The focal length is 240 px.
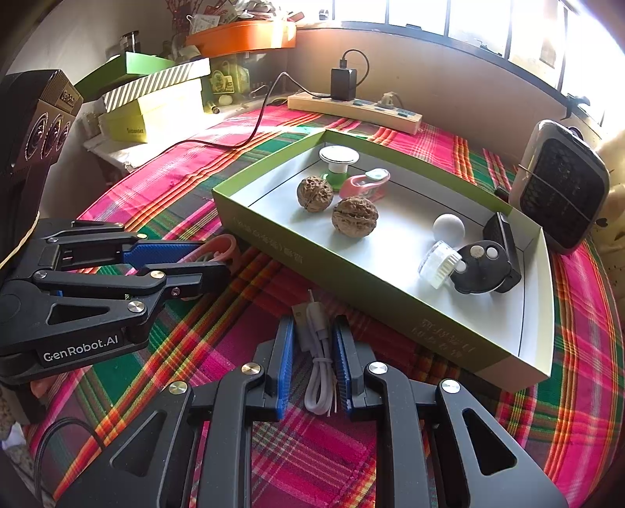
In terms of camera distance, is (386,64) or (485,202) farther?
(386,64)

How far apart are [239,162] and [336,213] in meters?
0.157

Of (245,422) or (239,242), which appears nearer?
(245,422)

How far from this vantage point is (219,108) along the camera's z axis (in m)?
0.441

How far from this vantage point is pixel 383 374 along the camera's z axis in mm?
74

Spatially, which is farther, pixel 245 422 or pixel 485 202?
pixel 485 202

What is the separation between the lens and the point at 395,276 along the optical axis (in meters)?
0.151

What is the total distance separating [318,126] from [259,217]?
27.6cm

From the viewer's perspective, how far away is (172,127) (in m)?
0.358

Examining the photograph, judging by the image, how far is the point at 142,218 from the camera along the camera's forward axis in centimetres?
19.3

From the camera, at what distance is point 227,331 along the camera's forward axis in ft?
0.418

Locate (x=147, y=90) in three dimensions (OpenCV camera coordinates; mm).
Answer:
(-289, -304, 267)

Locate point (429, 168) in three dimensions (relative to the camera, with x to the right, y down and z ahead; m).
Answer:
(0.107, -0.085, 0.188)

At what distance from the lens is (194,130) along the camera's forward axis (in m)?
0.347

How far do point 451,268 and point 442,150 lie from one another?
0.284m

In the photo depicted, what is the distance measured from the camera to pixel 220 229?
180mm

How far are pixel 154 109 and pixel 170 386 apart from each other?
0.470m

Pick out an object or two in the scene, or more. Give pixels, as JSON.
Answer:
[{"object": "coiled white USB cable", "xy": [318, 367]}]
